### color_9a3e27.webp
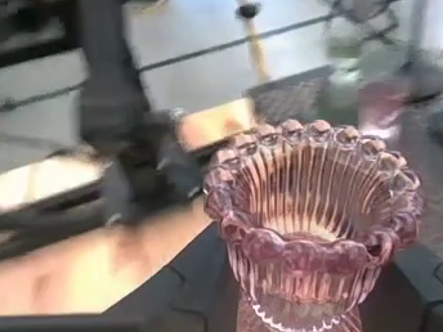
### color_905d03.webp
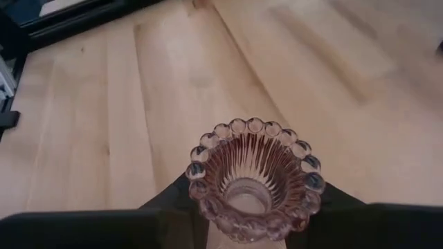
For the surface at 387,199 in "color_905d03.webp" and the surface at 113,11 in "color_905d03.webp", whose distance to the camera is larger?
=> the surface at 113,11 in "color_905d03.webp"
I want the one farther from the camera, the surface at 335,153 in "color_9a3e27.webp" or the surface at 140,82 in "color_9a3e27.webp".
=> the surface at 140,82 in "color_9a3e27.webp"
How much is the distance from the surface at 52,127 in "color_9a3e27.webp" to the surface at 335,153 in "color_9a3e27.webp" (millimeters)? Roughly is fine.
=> 2451 mm
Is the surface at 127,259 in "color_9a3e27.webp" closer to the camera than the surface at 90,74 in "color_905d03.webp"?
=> no
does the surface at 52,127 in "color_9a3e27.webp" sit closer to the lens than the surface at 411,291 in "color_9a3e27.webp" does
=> no
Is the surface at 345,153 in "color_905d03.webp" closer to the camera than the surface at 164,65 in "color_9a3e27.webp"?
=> yes
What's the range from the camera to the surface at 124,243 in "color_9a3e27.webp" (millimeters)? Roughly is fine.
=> 532 mm
